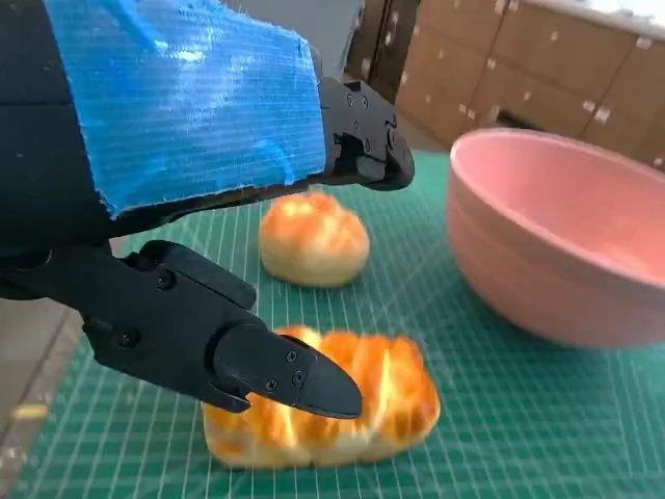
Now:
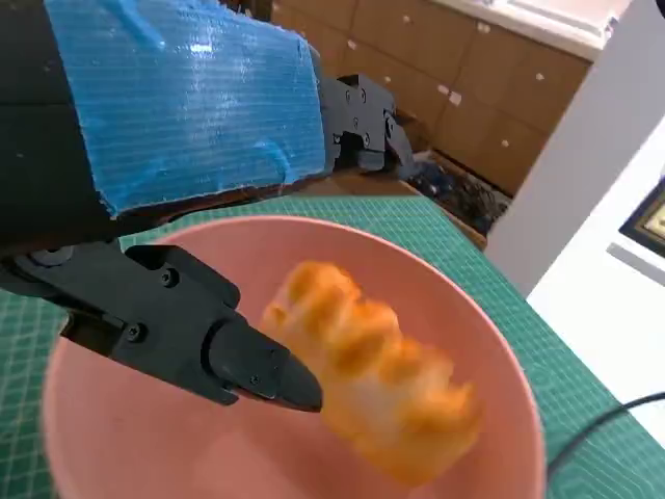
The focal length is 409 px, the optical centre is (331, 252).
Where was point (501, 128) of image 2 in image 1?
[655, 145]
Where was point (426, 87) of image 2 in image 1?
[569, 104]
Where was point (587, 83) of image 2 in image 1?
out of view
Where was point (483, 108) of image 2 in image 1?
[635, 125]
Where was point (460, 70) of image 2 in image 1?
[611, 86]
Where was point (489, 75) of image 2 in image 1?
[647, 90]
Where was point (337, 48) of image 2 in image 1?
[474, 68]
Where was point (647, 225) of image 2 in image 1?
out of view
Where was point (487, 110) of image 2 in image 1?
[640, 127]
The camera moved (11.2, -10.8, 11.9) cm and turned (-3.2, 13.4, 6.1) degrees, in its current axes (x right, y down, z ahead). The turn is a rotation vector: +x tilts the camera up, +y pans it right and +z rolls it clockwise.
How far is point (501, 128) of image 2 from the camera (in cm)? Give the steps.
Same point in image 1: (655, 145)
Lens distortion: small
Without the rotation = (655, 145) rotated by (3.2, -13.4, -6.1) degrees = (514, 111)
Disparity in y = 111 - 128 = -17 px
Pixels from centre = 111 - 252 = -141 px
Depth = (focal length * move down - pixels from centre * move ahead) / disparity = (409 * (-10.8) - (-141) * 11.9) / (-17) = (-4417.2 - (-1677.9)) / (-17) = -2739.3 / (-17) = 161.1 cm
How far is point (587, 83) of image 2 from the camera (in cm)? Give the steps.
Same point in image 1: out of view, so can't triangulate
Estimated depth ≈ 78.5 cm
